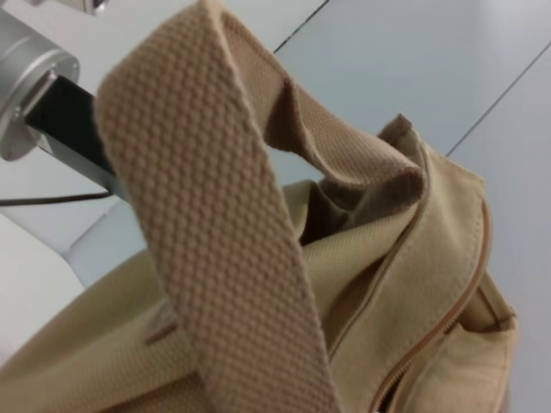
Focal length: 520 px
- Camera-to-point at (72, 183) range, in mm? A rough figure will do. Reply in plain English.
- Its depth is about 809 millimeters.
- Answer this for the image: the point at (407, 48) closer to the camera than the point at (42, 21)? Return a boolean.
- false
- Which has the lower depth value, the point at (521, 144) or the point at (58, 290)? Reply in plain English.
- The point at (521, 144) is closer.
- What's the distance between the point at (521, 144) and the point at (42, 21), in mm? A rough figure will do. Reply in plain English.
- 595 millimeters
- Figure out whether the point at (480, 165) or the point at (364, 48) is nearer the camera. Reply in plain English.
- The closer one is the point at (480, 165).
